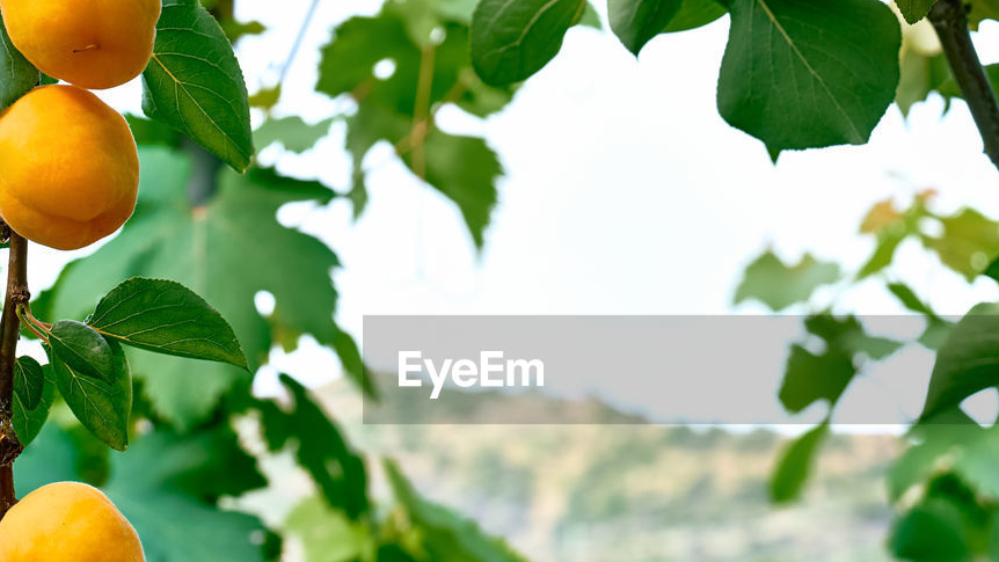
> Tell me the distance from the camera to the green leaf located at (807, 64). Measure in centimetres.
The green leaf located at (807, 64) sits 53.3 centimetres from the camera.
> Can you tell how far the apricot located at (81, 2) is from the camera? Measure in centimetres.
The camera is separated from the apricot located at (81, 2) by 39.8 centimetres.
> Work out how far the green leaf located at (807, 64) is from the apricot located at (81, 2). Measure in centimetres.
Taking depth into account, the green leaf located at (807, 64) and the apricot located at (81, 2) are 24.6 centimetres apart.
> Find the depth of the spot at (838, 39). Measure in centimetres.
Seen from the camera, the spot at (838, 39) lies at a depth of 53.2 centimetres.
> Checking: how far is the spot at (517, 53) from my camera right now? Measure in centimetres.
The camera's distance to the spot at (517, 53) comes out to 58.5 centimetres.
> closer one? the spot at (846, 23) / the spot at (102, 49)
Measured from the camera, the closer of the spot at (846, 23) and the spot at (102, 49) is the spot at (102, 49).
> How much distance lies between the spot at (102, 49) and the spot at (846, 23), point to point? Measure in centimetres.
The 3D distance between the spot at (102, 49) and the spot at (846, 23) comes to 25.1 centimetres.
